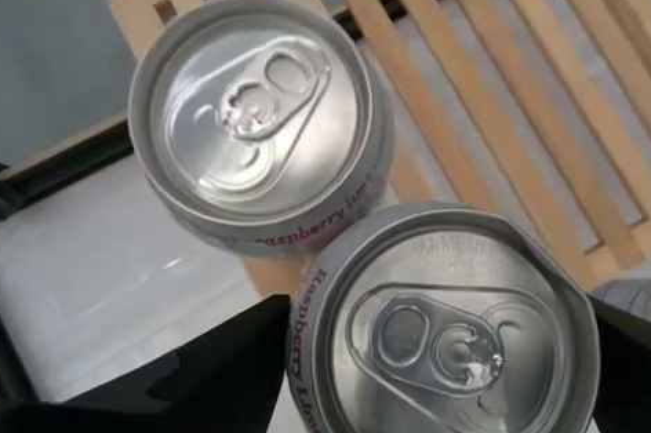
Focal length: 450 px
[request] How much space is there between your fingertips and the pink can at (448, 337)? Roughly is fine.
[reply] About 0.03 m.
